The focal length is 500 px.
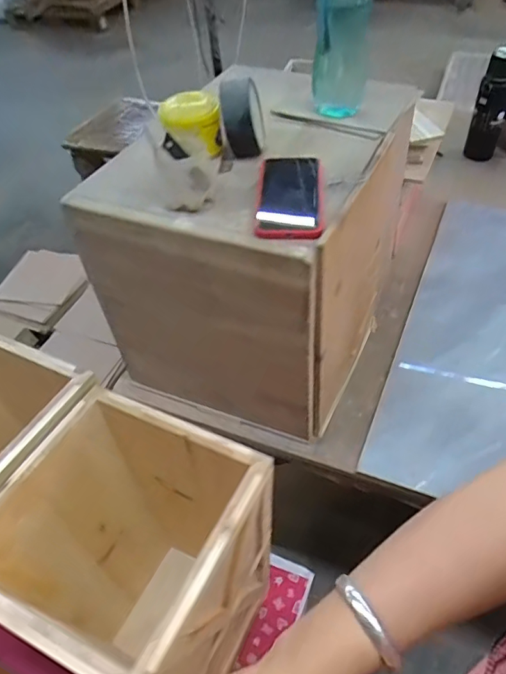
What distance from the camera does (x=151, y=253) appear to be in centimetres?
64.2

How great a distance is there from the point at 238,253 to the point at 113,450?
1.081 feet

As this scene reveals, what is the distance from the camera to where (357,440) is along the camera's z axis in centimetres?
80.1

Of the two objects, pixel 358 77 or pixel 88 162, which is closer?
pixel 358 77

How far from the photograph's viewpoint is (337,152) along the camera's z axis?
29.04 inches

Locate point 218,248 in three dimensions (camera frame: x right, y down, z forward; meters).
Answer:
(-0.037, -0.102, 0.583)

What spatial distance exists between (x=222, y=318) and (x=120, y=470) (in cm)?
26.0

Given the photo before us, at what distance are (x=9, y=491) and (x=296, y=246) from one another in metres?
0.41

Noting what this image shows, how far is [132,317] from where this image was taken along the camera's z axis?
74.7 cm

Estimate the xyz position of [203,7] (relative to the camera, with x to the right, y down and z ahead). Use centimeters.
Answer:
(-16.2, -112.0, 173.9)

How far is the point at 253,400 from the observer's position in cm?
76.3

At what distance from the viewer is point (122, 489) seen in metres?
0.73

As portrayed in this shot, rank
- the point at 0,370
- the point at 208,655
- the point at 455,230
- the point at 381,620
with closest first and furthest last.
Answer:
the point at 381,620 < the point at 208,655 < the point at 0,370 < the point at 455,230

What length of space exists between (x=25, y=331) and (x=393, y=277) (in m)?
0.80

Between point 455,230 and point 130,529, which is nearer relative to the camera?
point 130,529

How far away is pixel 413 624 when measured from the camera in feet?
0.92

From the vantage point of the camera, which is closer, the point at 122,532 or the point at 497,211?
the point at 122,532

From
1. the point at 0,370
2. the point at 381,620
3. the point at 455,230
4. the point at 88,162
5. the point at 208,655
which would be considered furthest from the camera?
the point at 88,162

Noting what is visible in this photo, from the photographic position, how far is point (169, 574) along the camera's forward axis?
87.2cm

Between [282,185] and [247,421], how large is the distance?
37.4 centimetres

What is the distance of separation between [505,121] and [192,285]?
3.336ft

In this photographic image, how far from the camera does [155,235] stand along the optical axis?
615 millimetres

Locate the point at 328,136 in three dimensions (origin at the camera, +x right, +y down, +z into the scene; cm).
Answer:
(11.2, -29.3, 72.7)
